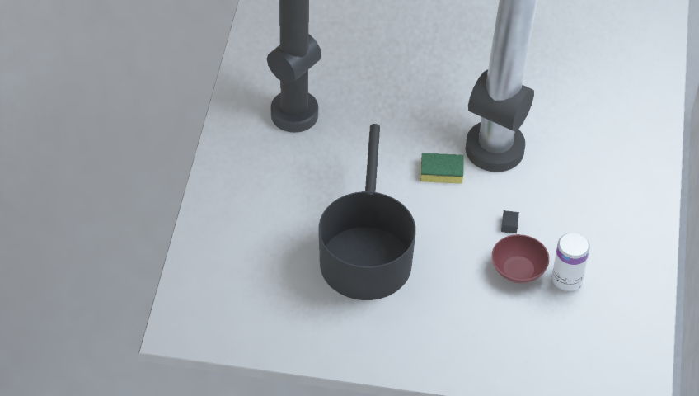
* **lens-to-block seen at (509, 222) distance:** 12.0 feet.
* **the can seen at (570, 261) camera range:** 11.5 feet.
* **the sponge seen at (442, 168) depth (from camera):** 12.3 feet.
